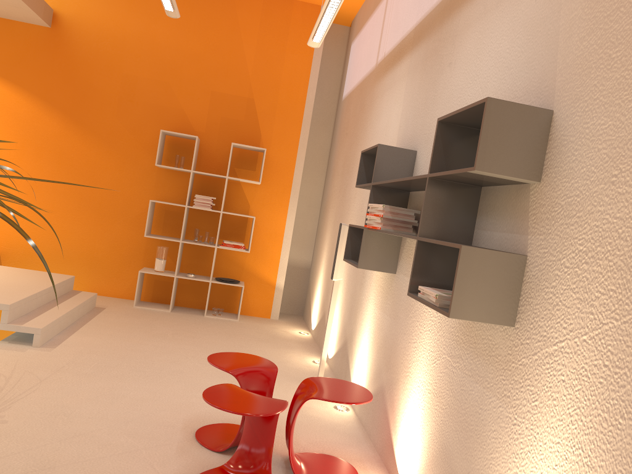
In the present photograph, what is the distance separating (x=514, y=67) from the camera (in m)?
2.30

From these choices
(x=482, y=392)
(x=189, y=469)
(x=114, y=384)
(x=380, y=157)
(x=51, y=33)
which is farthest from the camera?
(x=51, y=33)

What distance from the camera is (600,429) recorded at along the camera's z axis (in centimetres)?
147

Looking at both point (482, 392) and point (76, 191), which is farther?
point (76, 191)

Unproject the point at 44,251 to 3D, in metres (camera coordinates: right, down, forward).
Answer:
(-3.14, 0.17, 6.33)

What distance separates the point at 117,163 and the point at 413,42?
393 centimetres

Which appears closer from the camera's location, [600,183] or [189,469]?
[600,183]

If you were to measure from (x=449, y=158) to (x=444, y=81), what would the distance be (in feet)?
3.05

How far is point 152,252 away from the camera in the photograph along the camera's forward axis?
6494mm

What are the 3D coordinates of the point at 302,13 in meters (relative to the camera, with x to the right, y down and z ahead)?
(-0.16, -2.69, 6.57)

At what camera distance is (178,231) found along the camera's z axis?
652 centimetres

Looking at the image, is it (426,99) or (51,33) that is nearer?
(426,99)

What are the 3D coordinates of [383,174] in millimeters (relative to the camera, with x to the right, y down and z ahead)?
(423, -388, 3423)

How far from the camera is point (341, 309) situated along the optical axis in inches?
193

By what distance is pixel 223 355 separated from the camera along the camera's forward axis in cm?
319

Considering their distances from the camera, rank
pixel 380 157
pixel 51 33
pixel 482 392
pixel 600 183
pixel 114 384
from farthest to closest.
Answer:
pixel 51 33 → pixel 114 384 → pixel 380 157 → pixel 482 392 → pixel 600 183

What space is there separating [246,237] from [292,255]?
2.75 feet

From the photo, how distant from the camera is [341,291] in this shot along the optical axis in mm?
5013

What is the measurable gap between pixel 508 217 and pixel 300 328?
181 inches

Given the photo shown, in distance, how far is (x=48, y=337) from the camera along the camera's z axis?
438 cm

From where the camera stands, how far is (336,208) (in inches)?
233

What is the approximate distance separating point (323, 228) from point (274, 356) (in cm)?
205

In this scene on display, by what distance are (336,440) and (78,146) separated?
471 centimetres
